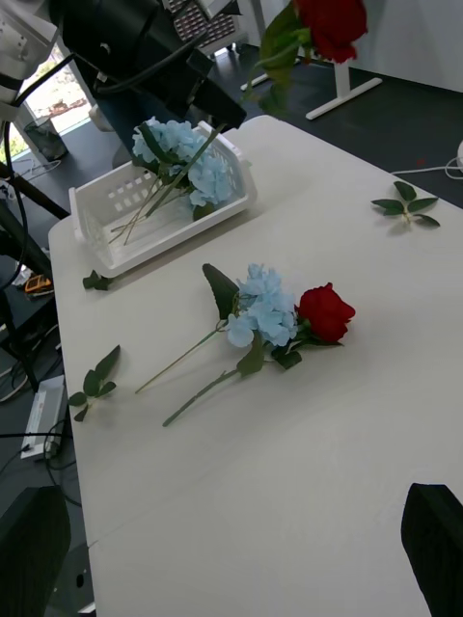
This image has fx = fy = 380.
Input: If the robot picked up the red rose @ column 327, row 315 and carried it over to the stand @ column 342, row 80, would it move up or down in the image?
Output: up
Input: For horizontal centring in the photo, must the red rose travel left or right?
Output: left
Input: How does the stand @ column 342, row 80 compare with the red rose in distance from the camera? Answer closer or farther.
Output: farther
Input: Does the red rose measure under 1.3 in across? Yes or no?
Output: no
